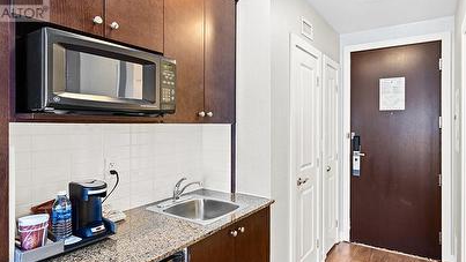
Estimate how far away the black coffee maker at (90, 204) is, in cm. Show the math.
Edge pixels: (87, 179), (87, 237)
True size ≈ 25.8 cm
Apparent size = 237 - 179 = 58 px
Focal length ≈ 290 px
Distance from the camera = focal length * true size / apparent size = 290 * 25.8 / 58 = 129.0 cm
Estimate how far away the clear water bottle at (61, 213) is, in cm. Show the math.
Edge pixels: (61, 191), (61, 240)
True size ≈ 20.5 cm
Apparent size = 240 - 191 = 49 px
Distance from the camera = focal length * true size / apparent size = 290 * 20.5 / 49 = 121.3 cm
